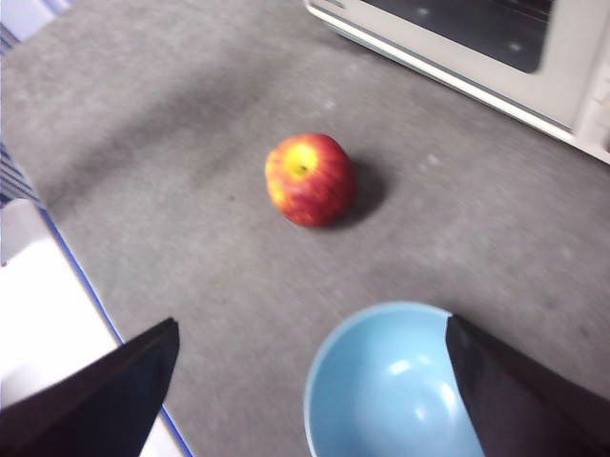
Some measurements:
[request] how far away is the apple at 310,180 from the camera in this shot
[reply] 12.8 in
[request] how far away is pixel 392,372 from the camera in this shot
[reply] 11.5 in
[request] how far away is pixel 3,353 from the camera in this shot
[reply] 15.5 in
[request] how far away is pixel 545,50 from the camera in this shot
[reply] 11.0 in
